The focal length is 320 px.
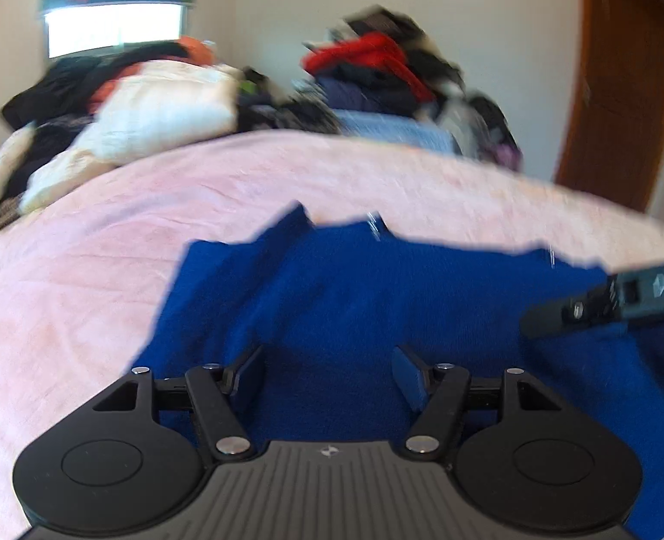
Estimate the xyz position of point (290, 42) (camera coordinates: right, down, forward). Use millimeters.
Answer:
(-310, -1755, 2014)

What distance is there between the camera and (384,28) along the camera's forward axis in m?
1.338

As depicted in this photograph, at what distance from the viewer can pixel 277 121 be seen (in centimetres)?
59.8

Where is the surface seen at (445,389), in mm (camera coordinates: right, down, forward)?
(32, 34, 82)

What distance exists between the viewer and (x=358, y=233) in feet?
0.863

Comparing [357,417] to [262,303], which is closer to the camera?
[357,417]

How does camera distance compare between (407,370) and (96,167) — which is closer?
(407,370)

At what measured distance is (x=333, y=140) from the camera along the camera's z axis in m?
0.539

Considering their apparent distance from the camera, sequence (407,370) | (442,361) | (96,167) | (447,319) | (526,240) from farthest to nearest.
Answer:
(96,167), (526,240), (447,319), (442,361), (407,370)

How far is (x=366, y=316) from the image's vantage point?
19.2 centimetres

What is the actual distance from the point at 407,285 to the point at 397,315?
3.2 centimetres

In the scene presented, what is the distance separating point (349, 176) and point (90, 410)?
1.238 feet

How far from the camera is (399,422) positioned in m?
0.135

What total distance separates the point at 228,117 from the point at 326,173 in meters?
0.247

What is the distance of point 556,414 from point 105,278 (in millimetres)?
278

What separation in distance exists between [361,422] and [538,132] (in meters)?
2.336

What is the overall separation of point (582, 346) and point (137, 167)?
0.577m

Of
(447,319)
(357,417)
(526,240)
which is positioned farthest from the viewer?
(526,240)

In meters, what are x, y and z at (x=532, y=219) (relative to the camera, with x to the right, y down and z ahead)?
(0.257, -0.066, 0.352)

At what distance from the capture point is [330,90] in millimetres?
1398

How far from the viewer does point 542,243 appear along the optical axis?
0.903ft

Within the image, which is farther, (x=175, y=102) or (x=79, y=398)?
(x=175, y=102)

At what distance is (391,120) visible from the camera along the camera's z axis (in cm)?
76.2
